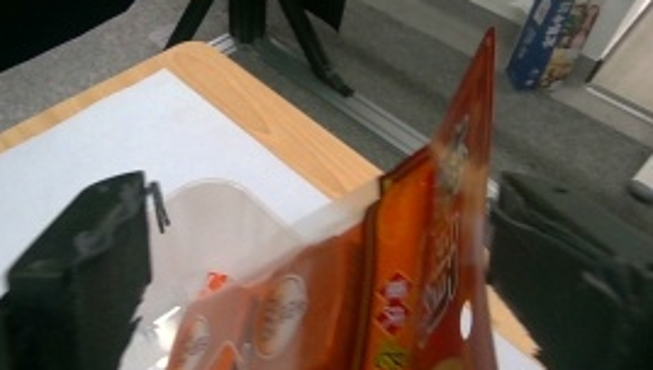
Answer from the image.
Is the bag located at (405, 334) set back farther from the camera than the surface at (646, 18)?
Answer: No
Quick one: depth of the surface at (607, 23) in inches? Say it as you would aloud.
Answer: Fifty-five inches
Which one is more in the foreground, the surface at (607, 324) or the surface at (646, 49)?
Answer: The surface at (607, 324)
which of the surface at (42, 356) and the surface at (152, 88) does the camera see from farther away
Answer: The surface at (152, 88)
So how far away from us is the surface at (213, 344) in this picture in inches? Say it as you would aloud.
Answer: Ten inches
In three-dimensional space, how far apart are the surface at (646, 49) and the bag located at (405, 334) in inches? Say it as you would aloud.
Answer: Seventy-one inches
What distance is there between the surface at (42, 356) and the surface at (152, 88) in inches? Say it as you would aloud.
Answer: Sixteen inches
Based on this photo, what's the distance between the surface at (646, 18) and the surface at (607, 324) in inches? Say it as you would aloud.
Answer: Eighty inches
